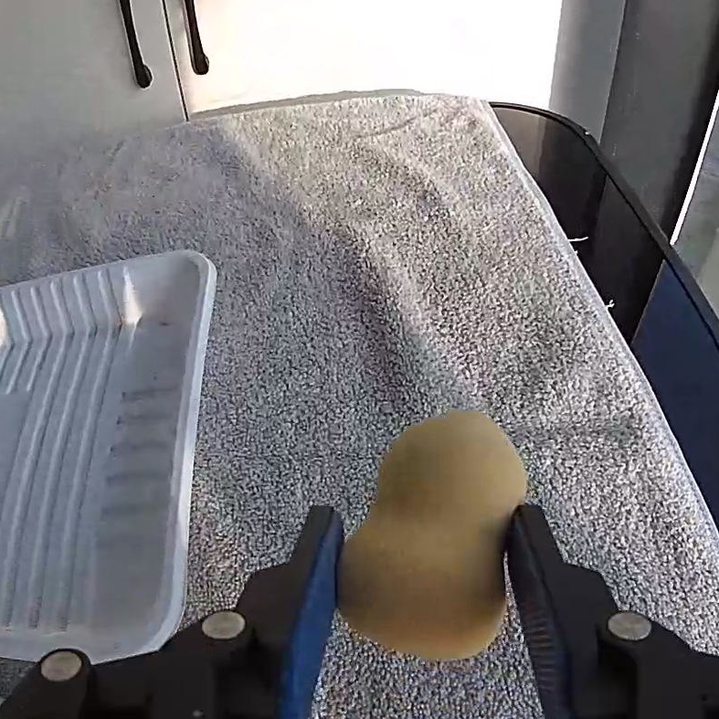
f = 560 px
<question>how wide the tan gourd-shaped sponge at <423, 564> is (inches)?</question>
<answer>1 in.</answer>
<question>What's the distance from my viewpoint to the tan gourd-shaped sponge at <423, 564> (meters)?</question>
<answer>0.10 m.</answer>
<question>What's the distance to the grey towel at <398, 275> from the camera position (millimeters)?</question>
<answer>285 mm.</answer>
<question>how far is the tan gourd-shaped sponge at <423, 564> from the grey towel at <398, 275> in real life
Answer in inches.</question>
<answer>8 in.</answer>
